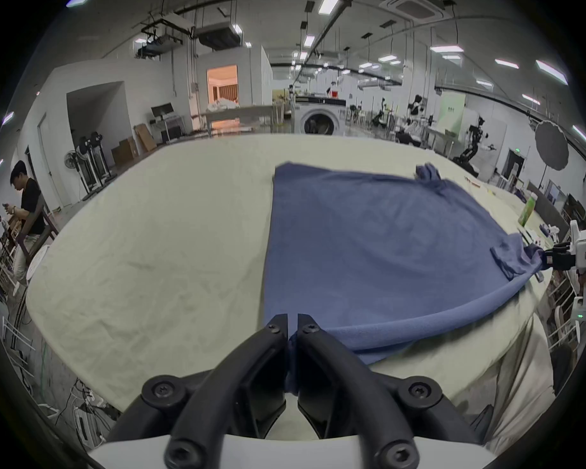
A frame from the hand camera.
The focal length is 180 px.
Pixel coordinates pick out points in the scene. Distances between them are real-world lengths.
the spot at (x=248, y=316) ↔ the spot at (x=401, y=239) distance ... 26 cm.
point-to-point distance the spot at (x=194, y=97)–the spot at (x=277, y=208) ... 705 cm.
the spot at (x=248, y=200) depth value ... 34 cm.
nearer of the spot at (x=248, y=316) and the spot at (x=194, y=97) ... The spot at (x=248, y=316).
range the spot at (x=248, y=200) to the spot at (x=437, y=266) ... 35 cm.
the spot at (x=277, y=208) camera range ... 31 cm.
depth of the spot at (x=401, y=239) ... 27 cm.
shallower of the spot at (x=291, y=92) and the spot at (x=437, y=266) ... The spot at (x=437, y=266).
